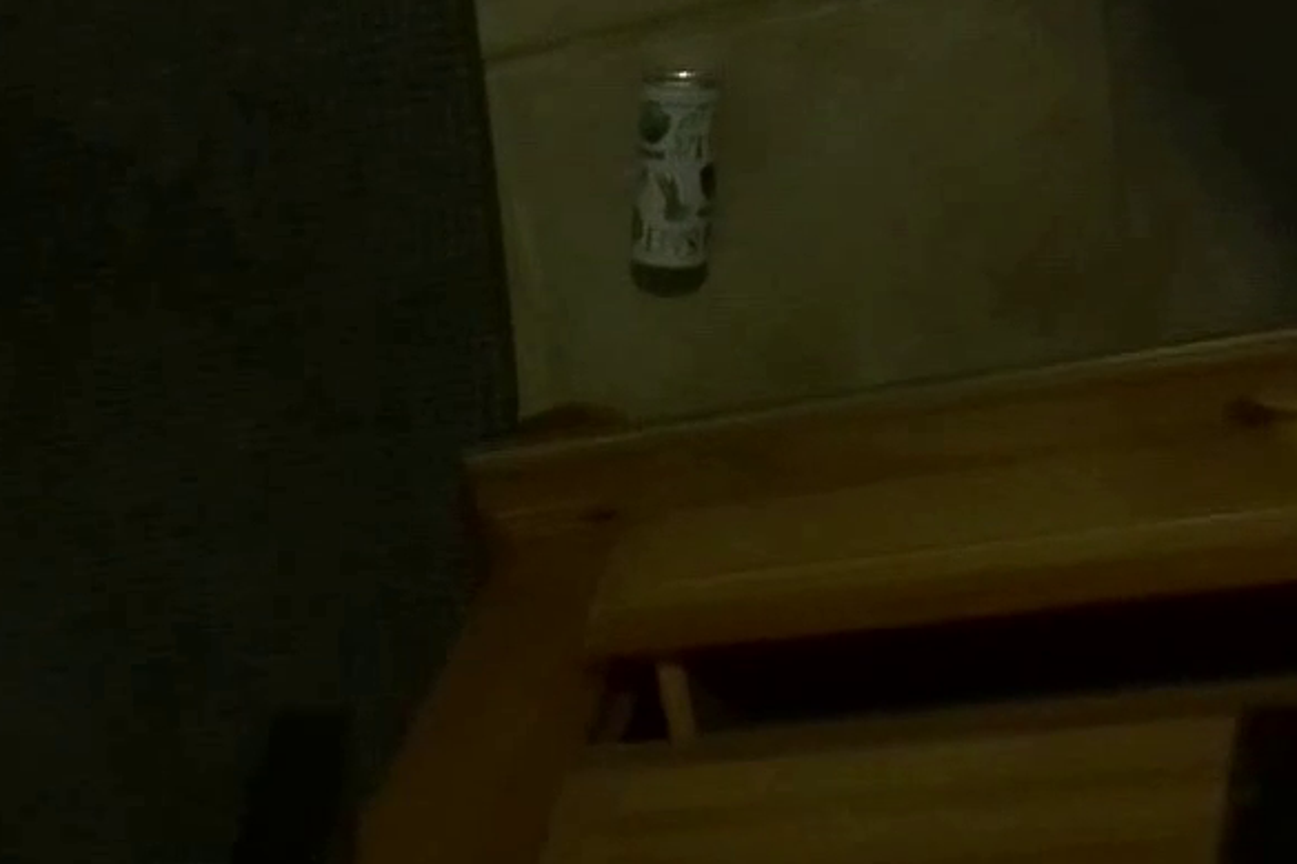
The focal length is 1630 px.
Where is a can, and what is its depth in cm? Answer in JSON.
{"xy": [676, 183], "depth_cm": 77.7}
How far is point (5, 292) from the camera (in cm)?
90.1
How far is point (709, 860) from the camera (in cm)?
47.4
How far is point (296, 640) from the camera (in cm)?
95.0
